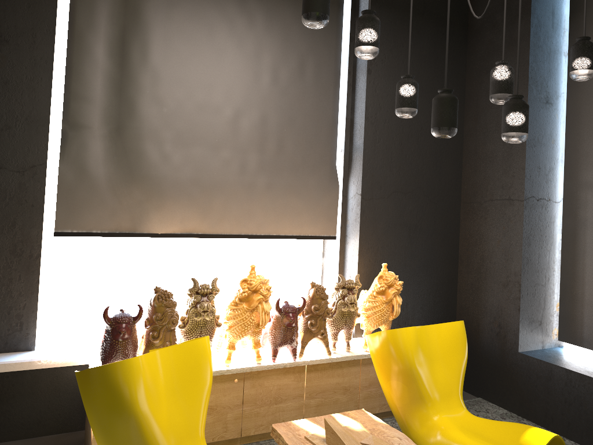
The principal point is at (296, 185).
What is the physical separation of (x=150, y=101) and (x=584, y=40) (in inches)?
108

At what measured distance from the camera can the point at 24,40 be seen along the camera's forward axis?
3293mm

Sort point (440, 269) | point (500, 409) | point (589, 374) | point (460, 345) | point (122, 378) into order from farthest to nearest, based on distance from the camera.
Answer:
point (440, 269), point (500, 409), point (589, 374), point (460, 345), point (122, 378)

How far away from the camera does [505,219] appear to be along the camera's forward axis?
14.0ft

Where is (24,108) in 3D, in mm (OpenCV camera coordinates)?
(-1748, -497, 3294)

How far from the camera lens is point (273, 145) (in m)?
4.10

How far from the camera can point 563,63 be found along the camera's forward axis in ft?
14.2

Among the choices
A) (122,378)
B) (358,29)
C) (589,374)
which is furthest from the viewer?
(589,374)

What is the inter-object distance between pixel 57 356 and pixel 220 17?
2621mm

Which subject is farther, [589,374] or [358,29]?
[589,374]

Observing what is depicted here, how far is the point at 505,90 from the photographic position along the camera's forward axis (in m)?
2.78

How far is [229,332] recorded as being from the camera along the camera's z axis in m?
3.29

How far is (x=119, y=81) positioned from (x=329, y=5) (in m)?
1.90

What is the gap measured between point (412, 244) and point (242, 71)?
6.73ft

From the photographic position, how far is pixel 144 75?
3.61 m

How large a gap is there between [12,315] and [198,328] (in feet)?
3.94

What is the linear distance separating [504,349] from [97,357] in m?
3.13

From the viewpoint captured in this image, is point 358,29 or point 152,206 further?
point 152,206

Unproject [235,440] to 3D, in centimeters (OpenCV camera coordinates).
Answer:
(-39, 165, 333)

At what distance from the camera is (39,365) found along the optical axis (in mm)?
3161

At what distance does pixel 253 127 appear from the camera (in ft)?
13.2

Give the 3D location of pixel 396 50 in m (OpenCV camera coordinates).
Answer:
(0.86, -1.15, 4.39)
